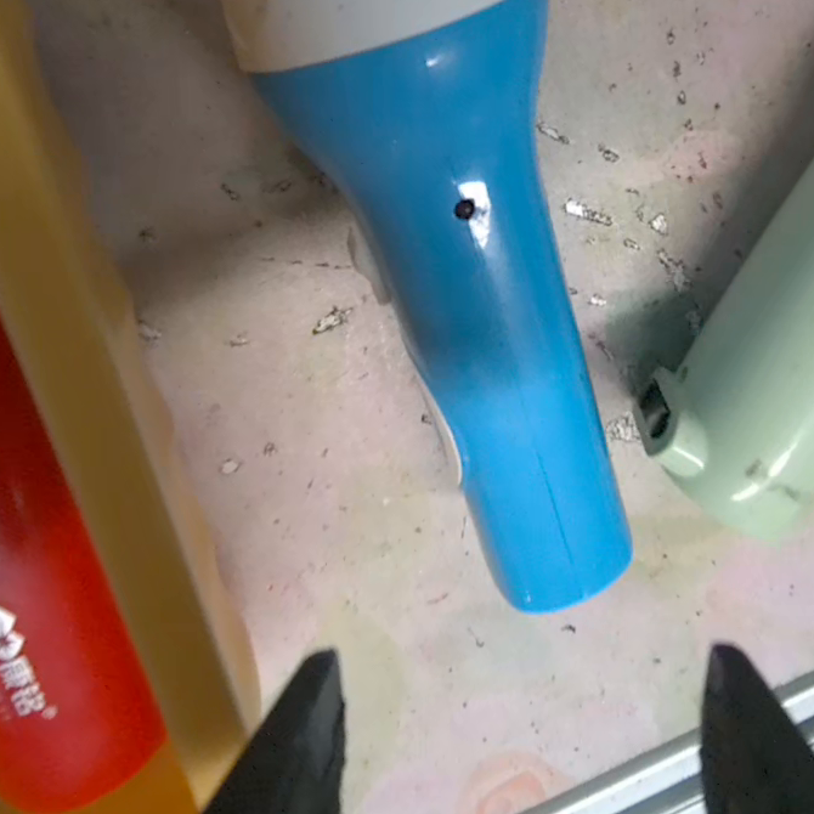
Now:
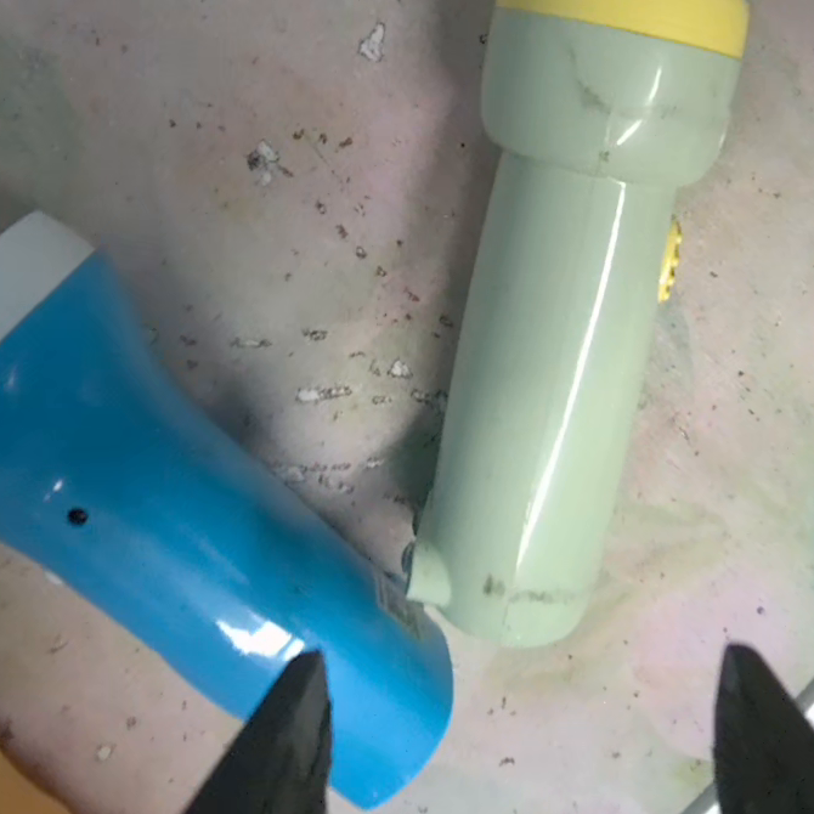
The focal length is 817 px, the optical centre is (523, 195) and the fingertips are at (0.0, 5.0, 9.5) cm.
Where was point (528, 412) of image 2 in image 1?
out of view
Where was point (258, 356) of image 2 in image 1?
[551, 149]
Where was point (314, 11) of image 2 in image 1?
out of view
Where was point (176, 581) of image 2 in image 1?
[504, 319]
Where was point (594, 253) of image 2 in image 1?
out of view
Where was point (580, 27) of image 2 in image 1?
out of view
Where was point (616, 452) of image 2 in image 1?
out of view
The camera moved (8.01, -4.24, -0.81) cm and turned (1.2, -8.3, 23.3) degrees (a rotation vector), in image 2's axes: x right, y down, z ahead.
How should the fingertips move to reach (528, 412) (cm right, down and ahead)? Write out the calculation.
In image 1: out of view, so can't triangulate
Depth ≈ 14.9 cm
Right of the camera ≈ 0.1 cm
Down from the camera ≈ 3.7 cm
Offset = (right, down, depth) - fingertips = (0.1, 3.7, 14.9) - (0.0, 5.0, 9.5) = (0.1, -1.3, 5.4) cm
Between the fingers? no
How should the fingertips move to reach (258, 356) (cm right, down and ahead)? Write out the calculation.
In image 1: (551, 149)
Lens distortion: small
Corrected for the turn = (551, 149) rotated by (-1.2, 8.3, -23.3) degrees = (650, 134)
Disparity in x = 650 - 258 = 392 px
Pixels from centre = 650 - 523 = 127 px
Depth = (focal length * move right - pixels from centre * move ahead) / disparity = (817 * 8.01 - 127 * (-0.81)) / 392 = (6544.17 - (-102.87)) / 392 = 6647.04 / 392 = 17.0 cm
Right of the camera ≈ -5.5 cm
Down from the camera ≈ 3.1 cm
Offset = (right, down, depth) - fingertips = (-5.5, 3.1, 17.0) - (0.0, 5.0, 9.5) = (-5.5, -1.9, 7.5) cm
Between the fingers? no
